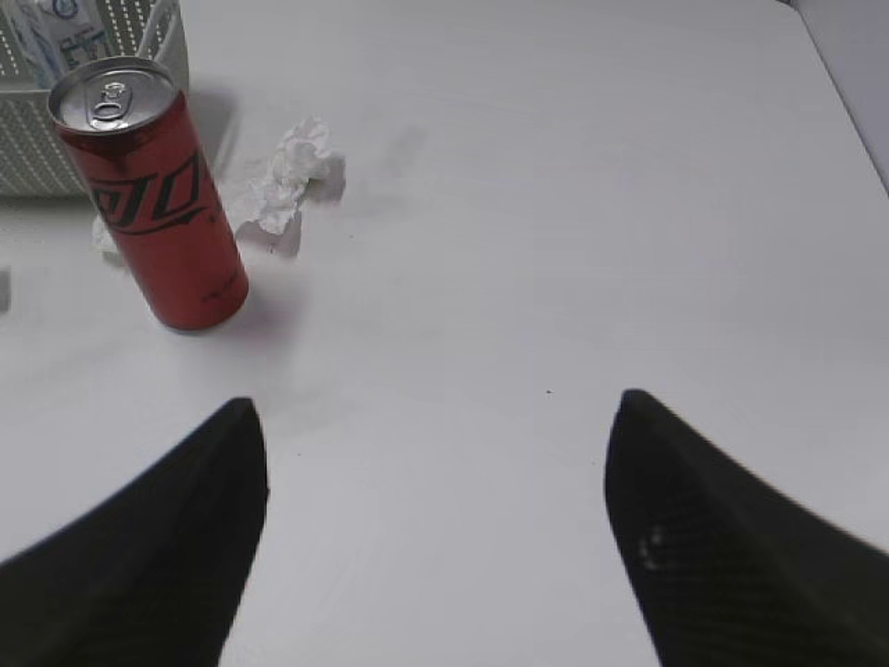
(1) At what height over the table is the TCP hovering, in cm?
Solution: 20 cm
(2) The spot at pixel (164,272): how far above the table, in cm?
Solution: 5 cm
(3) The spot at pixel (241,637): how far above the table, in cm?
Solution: 0 cm
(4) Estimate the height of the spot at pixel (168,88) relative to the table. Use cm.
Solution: 14 cm
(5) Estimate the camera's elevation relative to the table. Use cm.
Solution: 31 cm
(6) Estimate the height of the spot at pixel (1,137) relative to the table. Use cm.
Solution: 7 cm
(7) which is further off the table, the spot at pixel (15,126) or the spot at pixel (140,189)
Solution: The spot at pixel (140,189)
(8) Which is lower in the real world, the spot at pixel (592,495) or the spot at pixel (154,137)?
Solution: The spot at pixel (592,495)
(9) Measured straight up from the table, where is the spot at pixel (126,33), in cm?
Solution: 5 cm
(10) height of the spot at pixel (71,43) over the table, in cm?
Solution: 7 cm
